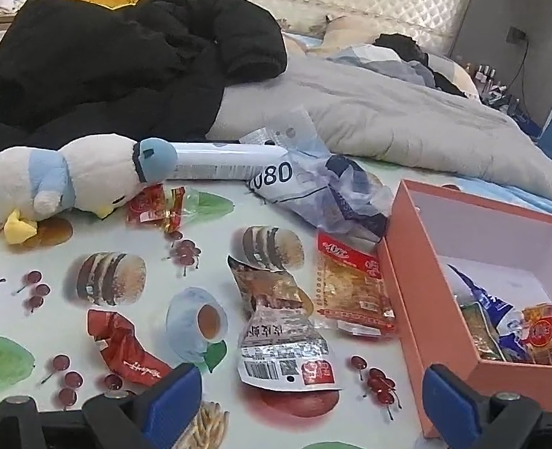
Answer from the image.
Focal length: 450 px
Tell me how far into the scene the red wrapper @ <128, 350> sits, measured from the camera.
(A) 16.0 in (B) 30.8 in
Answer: (A)
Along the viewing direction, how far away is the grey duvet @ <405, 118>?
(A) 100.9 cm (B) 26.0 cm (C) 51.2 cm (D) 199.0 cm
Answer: (A)
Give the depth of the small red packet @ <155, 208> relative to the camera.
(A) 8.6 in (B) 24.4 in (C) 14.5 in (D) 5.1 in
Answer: (B)
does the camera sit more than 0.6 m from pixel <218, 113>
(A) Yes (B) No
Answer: (A)
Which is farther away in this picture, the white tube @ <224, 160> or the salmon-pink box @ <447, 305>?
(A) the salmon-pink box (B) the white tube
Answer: (B)
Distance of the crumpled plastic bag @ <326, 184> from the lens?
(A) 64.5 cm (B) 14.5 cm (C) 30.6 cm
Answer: (A)
